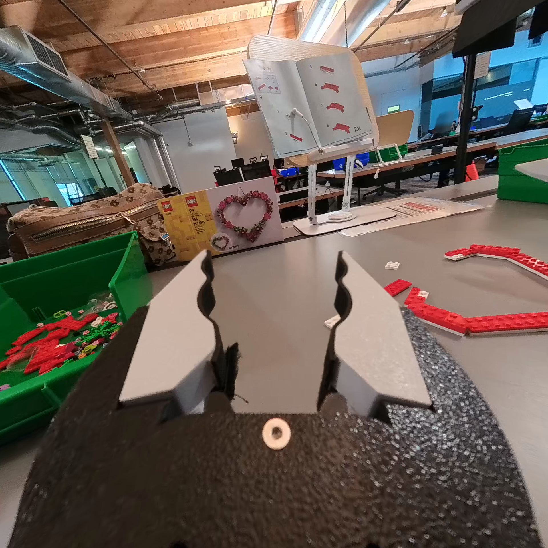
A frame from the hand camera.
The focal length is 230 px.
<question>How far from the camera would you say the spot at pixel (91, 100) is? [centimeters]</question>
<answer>411.6 cm.</answer>
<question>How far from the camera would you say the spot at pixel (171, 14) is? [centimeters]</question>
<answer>325.5 cm.</answer>
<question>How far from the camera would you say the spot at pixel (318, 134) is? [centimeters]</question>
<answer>47.6 cm.</answer>
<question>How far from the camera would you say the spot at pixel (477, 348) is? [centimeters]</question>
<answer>18.6 cm.</answer>
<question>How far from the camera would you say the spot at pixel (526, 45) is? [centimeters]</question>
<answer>491.1 cm.</answer>
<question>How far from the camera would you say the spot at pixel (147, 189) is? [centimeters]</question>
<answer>55.3 cm.</answer>
